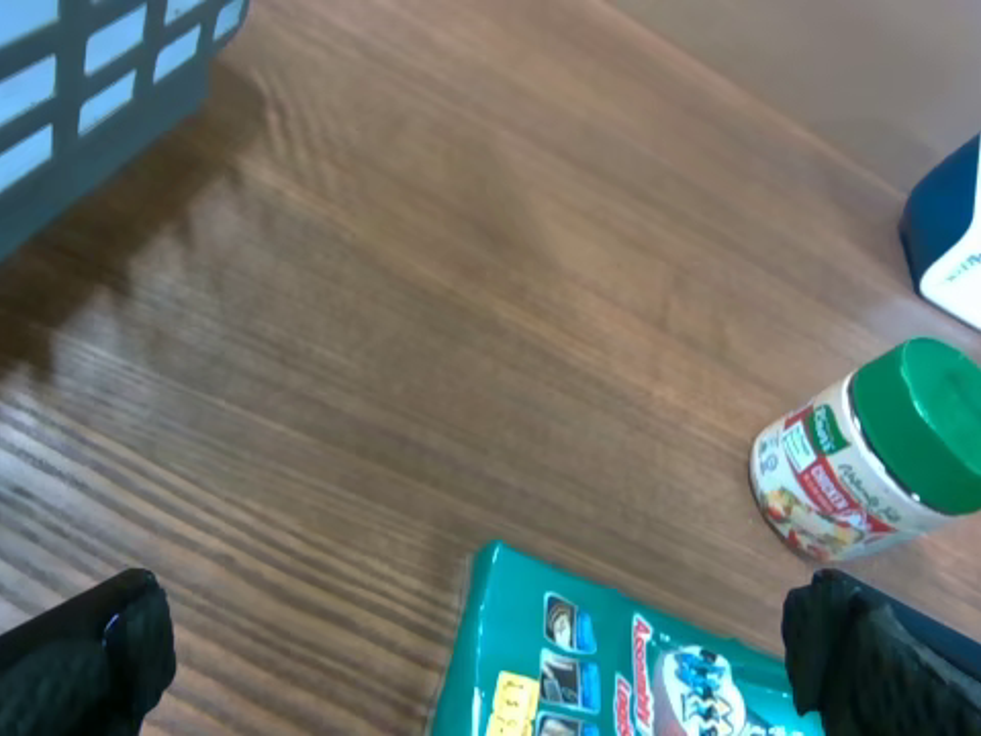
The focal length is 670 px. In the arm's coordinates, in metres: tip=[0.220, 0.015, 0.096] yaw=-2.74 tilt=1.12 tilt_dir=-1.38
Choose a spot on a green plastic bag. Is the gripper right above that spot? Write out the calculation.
Green plastic bag: pixel (575, 663)
Where the gripper would land: (314, 713)
Offset right in the picture ≈ 0.072 m
Offset up in the picture ≈ 0.016 m
Picture right, in the arm's axes = (cos(yaw), sin(yaw)) = (cos(-2.74), sin(-2.74)) = (-0.920, -0.391)
Picture up, in the arm's axes = (-sin(yaw), cos(yaw)) = (0.391, -0.920)
Move = offset right × picture right + offset up × picture up = 0.072 × (-0.920, -0.391) + 0.016 × (0.391, -0.920) = (-0.060, -0.043) m
New position = tip + move = (0.220, 0.015) + (-0.060, -0.043) = (0.160, -0.028) m
Distance to move = √((-0.060)² + (-0.043)²) = 0.074 m
Lined up (within 0.02 m)? 0.074 ≥ 0.02, so no
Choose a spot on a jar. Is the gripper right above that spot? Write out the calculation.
Jar: pixel (906, 448)
Where the gripper would land: (314, 713)
Offset right in the picture ≈ 0.183 m
Offset up in the picture ≈ 0.088 m
Picture right, in the arm's axes = (cos(yaw), sin(yaw)) = (cos(-2.74), sin(-2.74)) = (-0.920, -0.391)
Picture up, in the arm's axes = (-sin(yaw), cos(yaw)) = (0.391, -0.920)
Move = offset right × picture right + offset up × picture up = 0.183 × (-0.920, -0.391) + 0.088 × (0.391, -0.920) = (-0.134, -0.153) m
New position = tip + move = (0.220, 0.015) + (-0.134, -0.153) = (0.086, -0.138) m
Distance to move = √((-0.134)² + (-0.153)²) = 0.203 m
Lined up (within 0.02 m)? 0.203 ≥ 0.02, so no
